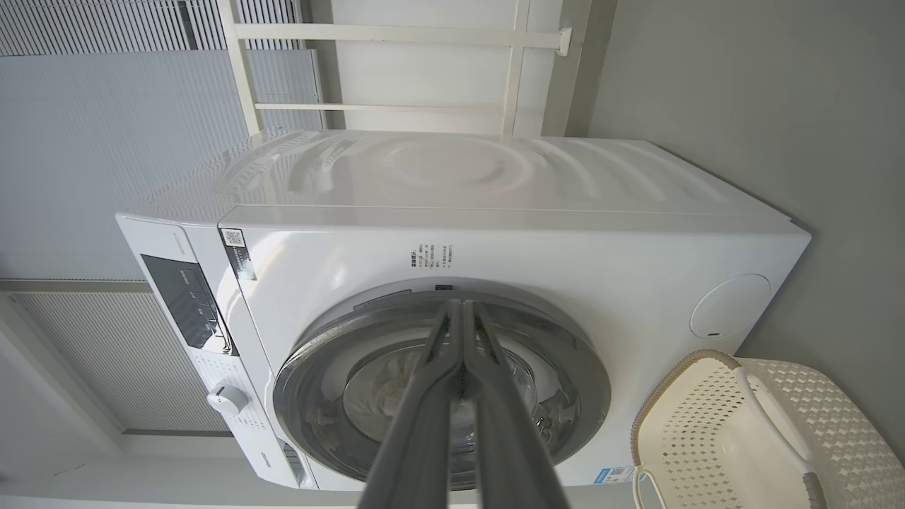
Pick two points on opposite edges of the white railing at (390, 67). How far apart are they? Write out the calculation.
Real size: about 75.6 cm
Opposite edges: (232, 67), (521, 67)
Apparent size = 521 - 232 = 289 px
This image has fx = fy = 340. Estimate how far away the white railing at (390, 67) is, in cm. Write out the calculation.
Distance from the camera = focal length * real size / apparent size = 340 * 75.6 / 289 = 88.9 cm
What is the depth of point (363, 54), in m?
0.97
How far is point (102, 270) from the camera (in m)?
1.17
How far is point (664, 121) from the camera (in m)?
0.68
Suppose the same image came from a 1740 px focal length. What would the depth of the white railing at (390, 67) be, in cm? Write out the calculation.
Distance from the camera = focal length * real size / apparent size = 1740 * 75.6 / 289 = 455.2 cm
